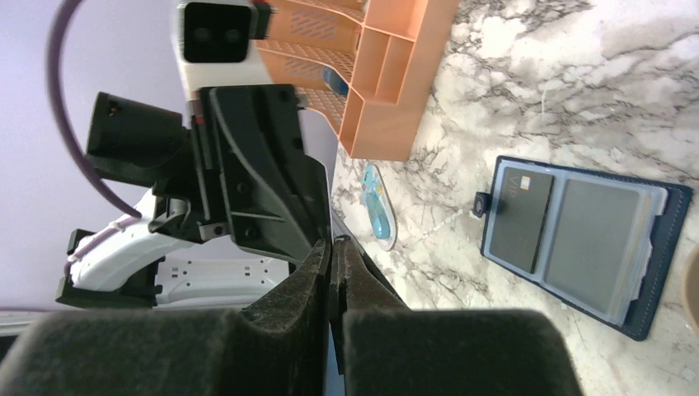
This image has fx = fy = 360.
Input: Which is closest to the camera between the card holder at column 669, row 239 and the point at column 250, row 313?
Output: The point at column 250, row 313 is closest.
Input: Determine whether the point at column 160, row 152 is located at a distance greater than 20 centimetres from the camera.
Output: Yes.
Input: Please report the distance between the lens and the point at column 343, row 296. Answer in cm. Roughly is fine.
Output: It's 9 centimetres away.
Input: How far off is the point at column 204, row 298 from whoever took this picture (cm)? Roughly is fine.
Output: Maybe 53 centimetres.
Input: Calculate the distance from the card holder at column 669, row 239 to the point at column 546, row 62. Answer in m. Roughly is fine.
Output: About 0.17 metres apart.
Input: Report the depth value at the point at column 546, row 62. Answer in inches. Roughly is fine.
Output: 12 inches from the camera.
